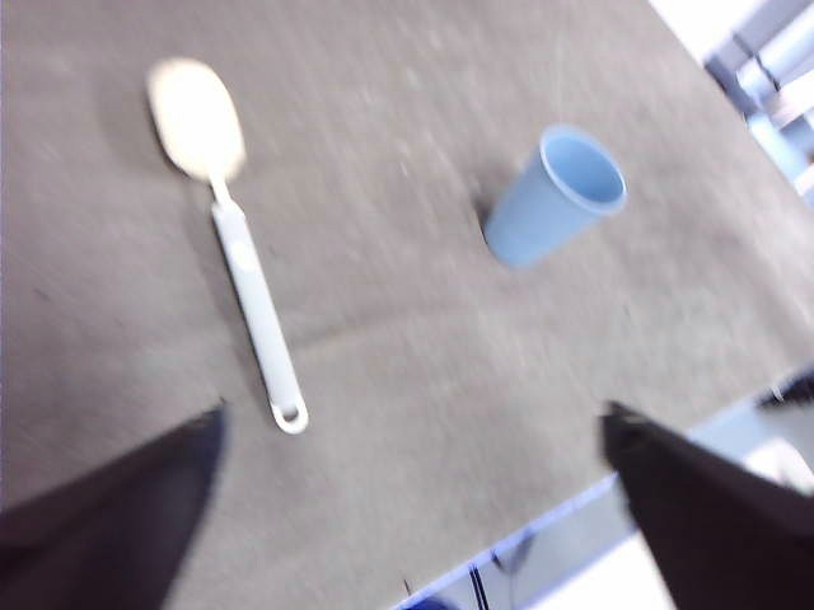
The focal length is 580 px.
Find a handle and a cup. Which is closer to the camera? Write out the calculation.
Handle: at (289, 412), depth ≈ 36.3 cm
Cup: at (547, 210), depth ≈ 45.1 cm
Compare the depths: 36.3 < 45.1
Closer to the camera: handle
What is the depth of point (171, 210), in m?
0.398
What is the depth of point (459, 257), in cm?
49.6
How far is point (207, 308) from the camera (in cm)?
37.5
